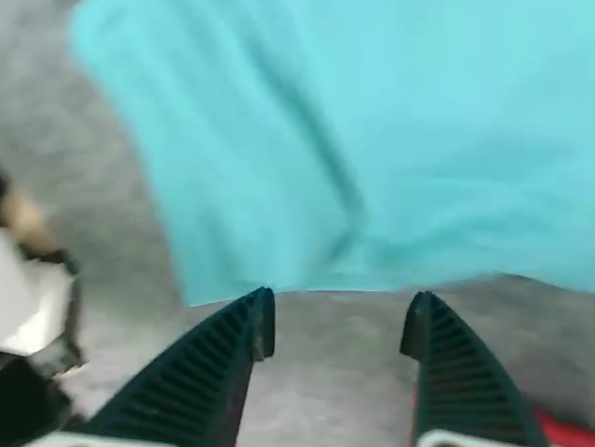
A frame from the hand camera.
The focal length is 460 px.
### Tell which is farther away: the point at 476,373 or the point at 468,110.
The point at 468,110.

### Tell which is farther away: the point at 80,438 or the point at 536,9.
The point at 536,9.

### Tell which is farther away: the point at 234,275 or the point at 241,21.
The point at 234,275.

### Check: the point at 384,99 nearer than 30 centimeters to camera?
Yes.

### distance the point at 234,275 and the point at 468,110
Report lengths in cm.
About 11.1 centimeters.

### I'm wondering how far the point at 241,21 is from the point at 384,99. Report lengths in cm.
About 5.2 centimeters.

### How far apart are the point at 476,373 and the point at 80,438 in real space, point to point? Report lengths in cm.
About 7.5 centimeters.

